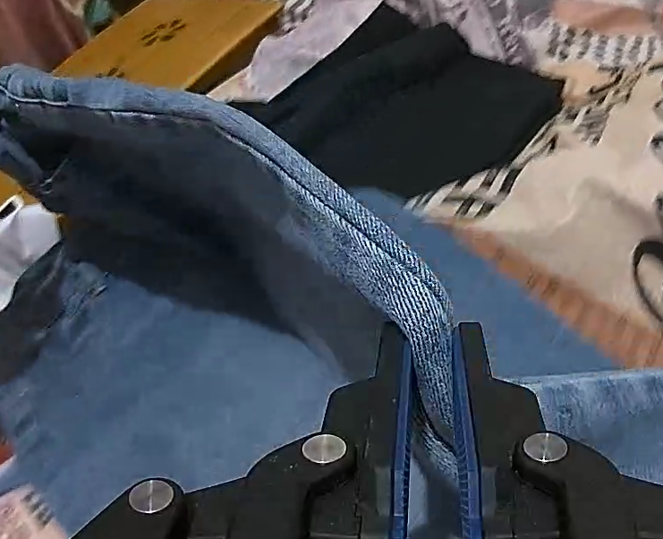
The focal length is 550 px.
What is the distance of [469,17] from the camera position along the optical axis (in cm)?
56.0

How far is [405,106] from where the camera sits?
0.50m

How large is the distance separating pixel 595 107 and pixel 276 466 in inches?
15.02

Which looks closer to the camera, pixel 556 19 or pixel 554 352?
pixel 554 352

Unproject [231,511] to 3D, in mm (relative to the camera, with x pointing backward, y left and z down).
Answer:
(-72, 15, 34)

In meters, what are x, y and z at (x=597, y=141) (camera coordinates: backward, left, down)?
(-0.316, -0.168, -0.080)

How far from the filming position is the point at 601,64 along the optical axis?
0.48 metres

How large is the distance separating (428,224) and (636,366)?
0.451 feet

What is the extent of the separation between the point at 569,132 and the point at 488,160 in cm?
8.2

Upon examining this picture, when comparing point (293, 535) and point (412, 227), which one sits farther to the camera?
point (412, 227)

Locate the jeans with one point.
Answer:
(279, 196)

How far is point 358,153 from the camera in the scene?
0.47m

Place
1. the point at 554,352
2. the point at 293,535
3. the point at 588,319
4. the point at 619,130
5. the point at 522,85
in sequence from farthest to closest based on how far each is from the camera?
the point at 522,85
the point at 619,130
the point at 588,319
the point at 554,352
the point at 293,535

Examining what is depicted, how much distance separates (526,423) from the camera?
0.08 meters

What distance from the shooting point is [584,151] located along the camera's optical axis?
30.2 centimetres

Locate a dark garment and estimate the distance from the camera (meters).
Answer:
[422, 115], 0.484 meters

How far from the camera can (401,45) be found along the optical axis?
524 mm

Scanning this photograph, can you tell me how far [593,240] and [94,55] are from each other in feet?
2.66

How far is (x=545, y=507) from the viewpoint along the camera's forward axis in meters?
0.07
